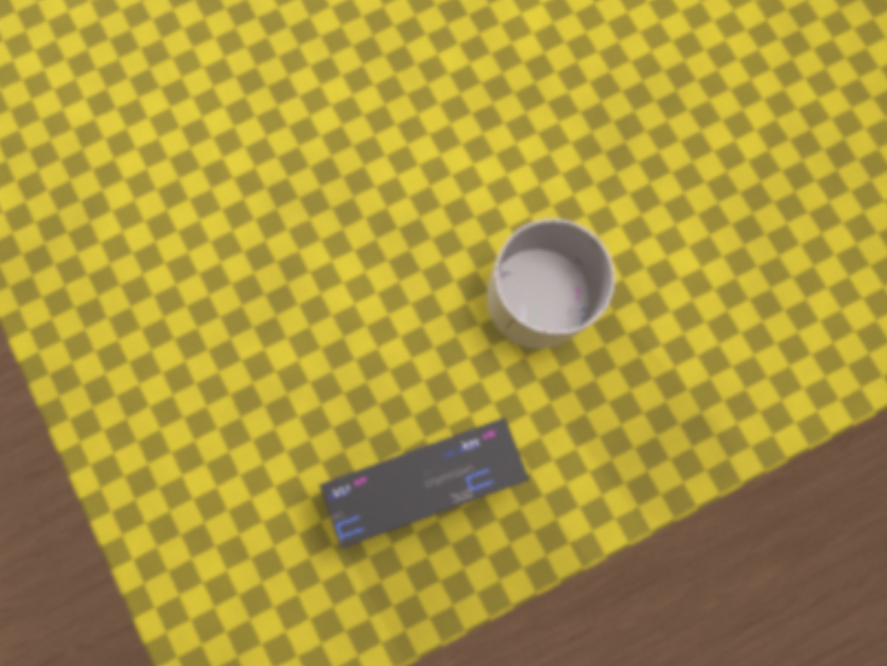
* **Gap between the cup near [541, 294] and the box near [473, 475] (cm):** 5.4 cm
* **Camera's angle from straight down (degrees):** 12°
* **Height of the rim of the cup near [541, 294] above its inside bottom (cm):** 5.4 cm
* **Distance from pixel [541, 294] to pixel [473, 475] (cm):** 13.9 cm
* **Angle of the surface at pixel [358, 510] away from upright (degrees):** 90°
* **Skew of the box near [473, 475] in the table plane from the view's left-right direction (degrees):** 21°
